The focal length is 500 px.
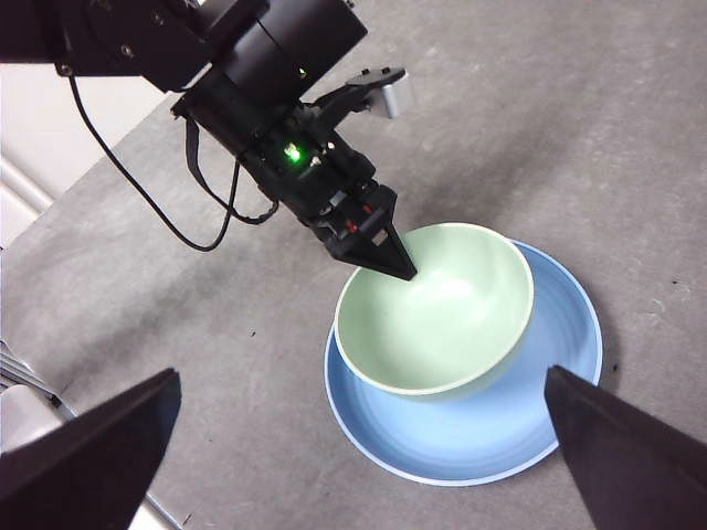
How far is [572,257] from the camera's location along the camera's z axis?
15.60 inches

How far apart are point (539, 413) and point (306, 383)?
7.13 inches

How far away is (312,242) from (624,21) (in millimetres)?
415

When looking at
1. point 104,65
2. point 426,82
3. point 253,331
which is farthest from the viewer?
point 426,82

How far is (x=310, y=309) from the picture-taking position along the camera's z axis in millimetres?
453

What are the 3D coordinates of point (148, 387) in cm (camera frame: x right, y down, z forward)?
(-4.7, 2.7, 10.9)

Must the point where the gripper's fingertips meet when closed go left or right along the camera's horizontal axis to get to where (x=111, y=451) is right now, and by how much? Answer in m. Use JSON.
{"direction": "left", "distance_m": 0.049}

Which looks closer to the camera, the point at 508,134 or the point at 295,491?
the point at 295,491

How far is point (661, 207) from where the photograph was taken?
1.299ft

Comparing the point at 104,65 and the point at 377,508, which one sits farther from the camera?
the point at 377,508

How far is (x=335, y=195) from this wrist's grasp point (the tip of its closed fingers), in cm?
20.9

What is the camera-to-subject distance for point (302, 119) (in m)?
0.30

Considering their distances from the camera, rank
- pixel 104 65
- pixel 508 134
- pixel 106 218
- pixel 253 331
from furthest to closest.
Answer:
pixel 106 218 > pixel 508 134 > pixel 253 331 > pixel 104 65

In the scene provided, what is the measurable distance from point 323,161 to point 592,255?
0.23 m

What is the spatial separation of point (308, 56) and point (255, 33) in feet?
0.10

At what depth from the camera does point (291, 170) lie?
0.998 feet

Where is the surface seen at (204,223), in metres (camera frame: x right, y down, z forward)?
(-0.184, -0.047, 0.584)

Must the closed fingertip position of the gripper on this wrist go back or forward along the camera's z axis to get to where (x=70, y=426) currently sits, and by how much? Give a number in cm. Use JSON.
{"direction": "back", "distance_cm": 3.1}

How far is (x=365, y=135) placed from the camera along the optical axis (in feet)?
1.90

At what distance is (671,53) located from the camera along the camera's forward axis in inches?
19.31

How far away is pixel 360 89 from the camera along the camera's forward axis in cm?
30.9

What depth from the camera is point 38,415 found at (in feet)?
1.60

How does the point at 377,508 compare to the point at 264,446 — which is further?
the point at 264,446

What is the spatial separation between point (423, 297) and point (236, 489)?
20.2 centimetres

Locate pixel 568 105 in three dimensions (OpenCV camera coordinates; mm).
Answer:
(204, -157, 497)

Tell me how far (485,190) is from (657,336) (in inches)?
7.62

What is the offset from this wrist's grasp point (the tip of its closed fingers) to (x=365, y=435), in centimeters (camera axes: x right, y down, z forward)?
(0.1, 9.2, 22.8)
